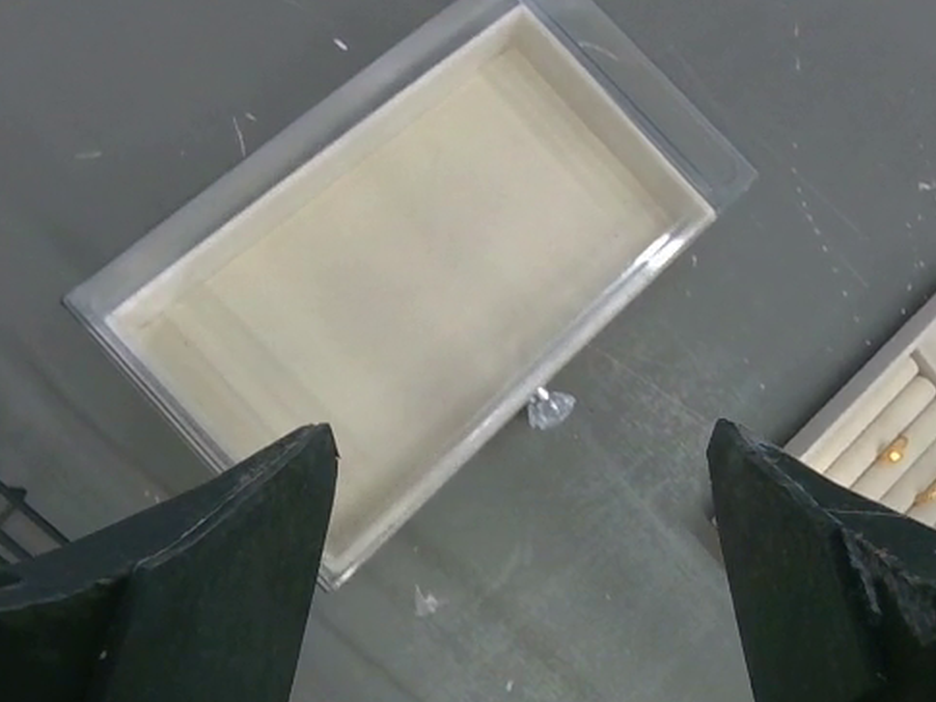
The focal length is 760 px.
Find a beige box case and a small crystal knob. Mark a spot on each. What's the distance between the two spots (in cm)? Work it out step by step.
Beige box case: pixel (408, 249), depth ≈ 33.9 cm
Small crystal knob: pixel (550, 407), depth ≈ 32.7 cm
Gap across the image ≈ 9.4 cm
Depth gap = 33.9 − 32.7 = 1.2 cm
Total distance = √(gap across the image² + depth gap²) = √(9.4² + 1.2²) = 9.5 cm
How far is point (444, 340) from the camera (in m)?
0.335
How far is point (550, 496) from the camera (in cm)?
37.6
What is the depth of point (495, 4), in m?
0.325
